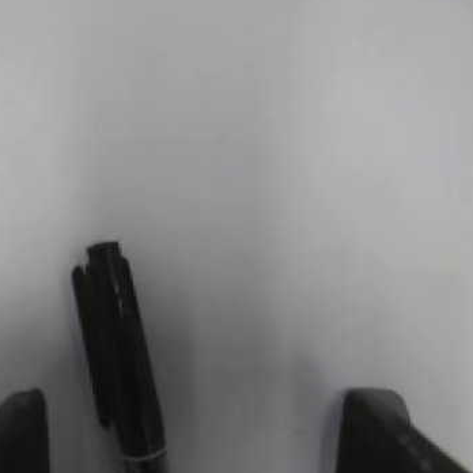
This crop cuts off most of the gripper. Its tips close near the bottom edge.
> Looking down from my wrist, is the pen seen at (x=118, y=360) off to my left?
yes
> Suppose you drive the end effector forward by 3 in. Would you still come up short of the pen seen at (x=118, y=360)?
no
